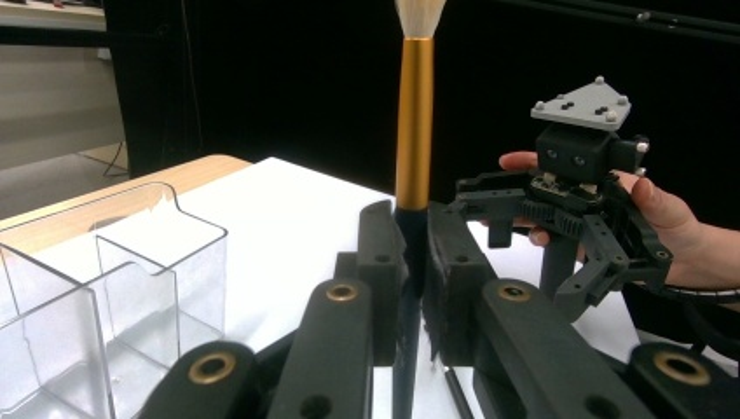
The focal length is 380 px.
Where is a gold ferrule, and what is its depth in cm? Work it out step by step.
Pixel: (417, 61)
Endpoints: (411, 209), (418, 39)
Size in the image = sqrt((418 - 411)**2 + (209 - 39)**2) = 170 px
Actual size ~ 3.9 cm
Depth = focal length * actual size / size in the image = 380 * 3.9 / 170 = 8.7 cm
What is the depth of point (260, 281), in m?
0.327
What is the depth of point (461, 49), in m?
0.969
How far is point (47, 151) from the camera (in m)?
1.346
